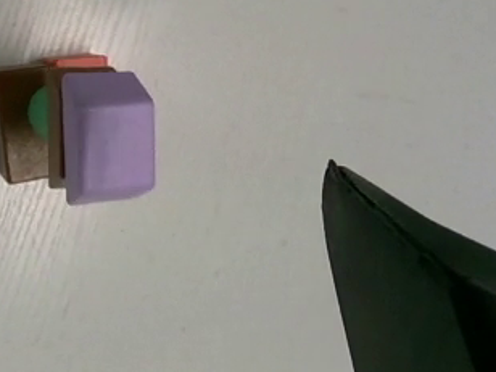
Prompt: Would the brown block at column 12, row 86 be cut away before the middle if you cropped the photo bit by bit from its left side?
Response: yes

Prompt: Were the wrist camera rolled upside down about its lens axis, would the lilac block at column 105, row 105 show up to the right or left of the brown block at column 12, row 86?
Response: left

